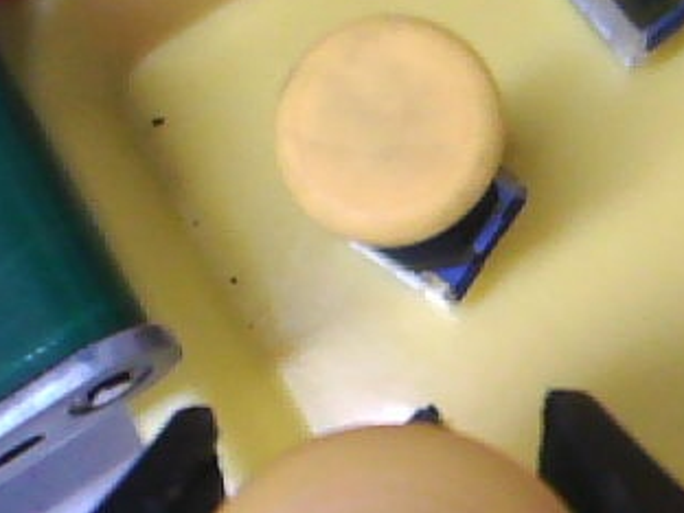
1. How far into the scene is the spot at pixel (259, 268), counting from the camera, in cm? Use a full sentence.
Along the camera's viewing axis, the spot at pixel (259, 268) is 25.0 centimetres out.
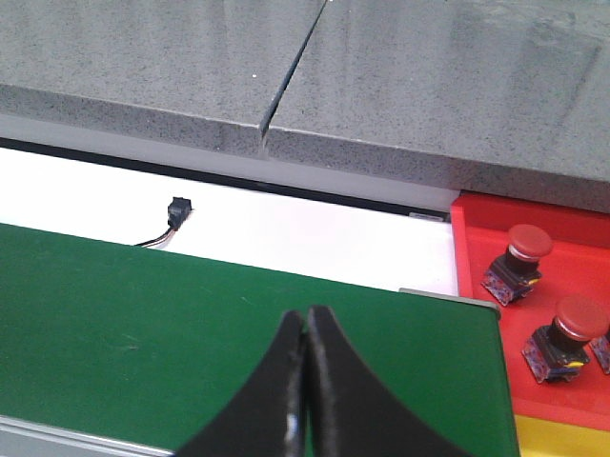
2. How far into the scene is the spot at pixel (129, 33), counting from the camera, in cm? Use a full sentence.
Along the camera's viewing axis, the spot at pixel (129, 33) is 62.9 centimetres out.
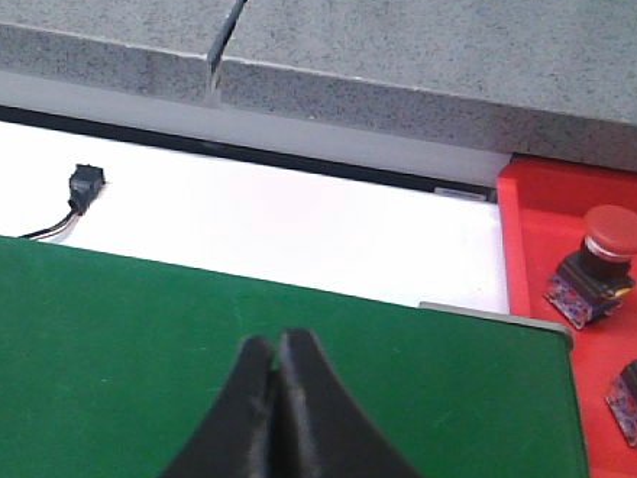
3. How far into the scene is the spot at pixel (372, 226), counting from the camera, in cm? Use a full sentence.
Along the camera's viewing axis, the spot at pixel (372, 226) is 51.8 centimetres out.
